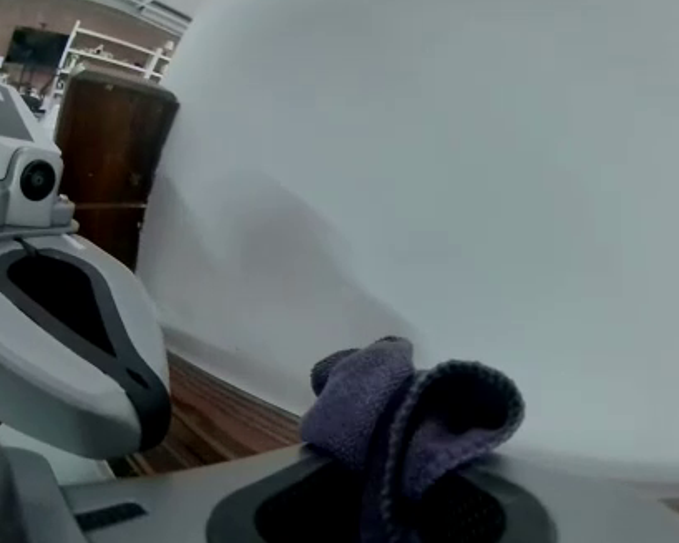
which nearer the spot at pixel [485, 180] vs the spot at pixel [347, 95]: The spot at pixel [485, 180].
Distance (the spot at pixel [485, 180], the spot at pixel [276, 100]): 218 mm.
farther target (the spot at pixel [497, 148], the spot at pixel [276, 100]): The spot at pixel [276, 100].
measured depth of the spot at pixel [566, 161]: 119 mm.
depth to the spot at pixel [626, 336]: 91 mm.
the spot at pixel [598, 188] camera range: 107 mm.
